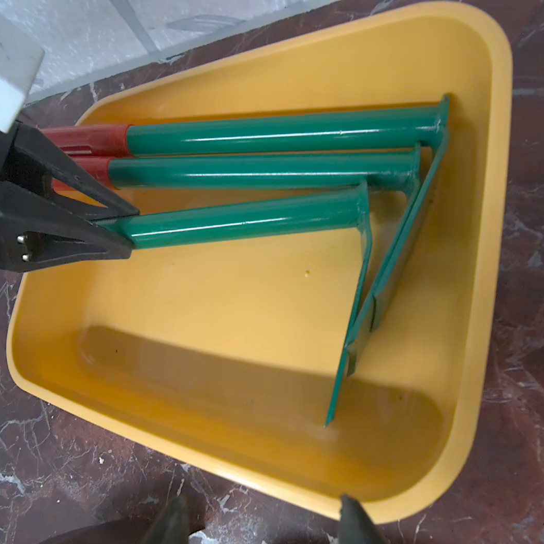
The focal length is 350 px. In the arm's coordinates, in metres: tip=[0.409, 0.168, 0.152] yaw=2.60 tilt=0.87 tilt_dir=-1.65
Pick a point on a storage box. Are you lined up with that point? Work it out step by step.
Storage box: at (498, 161)
Going straight down, the gripper lands at: (370, 464)
Offset right in the image ≈ 0.079 m
Offset up in the image ≈ 0.123 m
Image right, in the arm's axes = (cos(yaw), sin(yaw)) = (cos(2.60), sin(2.60)) = (-0.857, 0.516)
Image up, in the arm's axes = (-sin(yaw), cos(yaw)) = (-0.516, -0.857)
Move = offset right × image right + offset up × image up = 0.079 × (-0.857, 0.516) + 0.123 × (-0.516, -0.857) = (-0.131, -0.065) m
New position = tip + move = (0.409, 0.168) + (-0.131, -0.065) = (0.278, 0.103) m
Distance to move = √((-0.131)² + (-0.065)²) = 0.146 m
Lined up (within 0.02 m)? 0.146 ≥ 0.02, so no
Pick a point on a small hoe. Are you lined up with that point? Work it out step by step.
Small hoe: at (241, 221)
Going straight down, the gripper lands at: (370, 464)
Offset right in the image ≈ -0.058 m
Offset up in the image ≈ 0.140 m
Image right, in the arm's axes = (cos(yaw), sin(yaw)) = (cos(2.60), sin(2.60)) = (-0.857, 0.516)
Image up, in the arm's axes = (-sin(yaw), cos(yaw)) = (-0.516, -0.857)
Move = offset right × image right + offset up × image up = -0.058 × (-0.857, 0.516) + 0.140 × (-0.516, -0.857) = (-0.023, -0.150) m
New position = tip + move = (0.409, 0.168) + (-0.023, -0.150) = (0.386, 0.018) m
Distance to move = √((-0.023)² + (-0.150)²) = 0.152 m
Lined up (within 0.02 m)? 0.152 ≥ 0.02, so no
